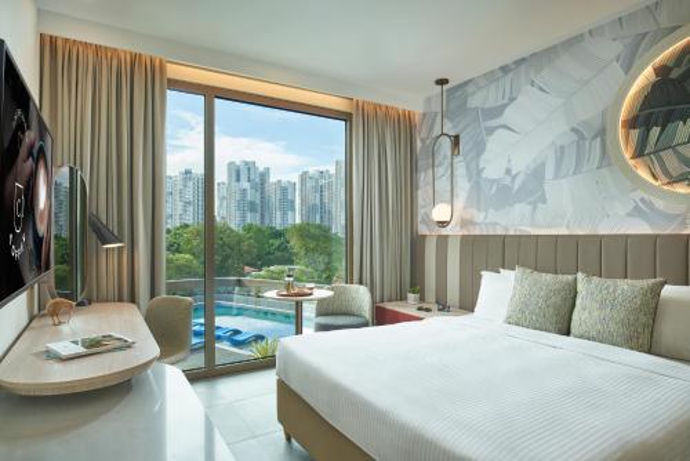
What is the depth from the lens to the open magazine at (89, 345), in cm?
178.8
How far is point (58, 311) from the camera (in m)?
2.348
